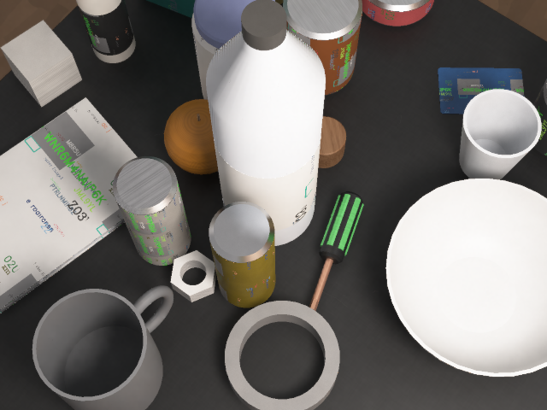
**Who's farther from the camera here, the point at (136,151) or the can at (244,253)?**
Ranking the point at (136,151) and the can at (244,253) by depth, the farther comes out as the point at (136,151).

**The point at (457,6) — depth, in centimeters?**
In camera coordinates, the point at (457,6) has a depth of 96.8cm.

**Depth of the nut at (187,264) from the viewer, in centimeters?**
The nut at (187,264) sits 84.2cm from the camera.

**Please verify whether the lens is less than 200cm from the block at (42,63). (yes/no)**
Yes

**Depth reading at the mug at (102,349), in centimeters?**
In camera coordinates, the mug at (102,349) has a depth of 82.1cm.

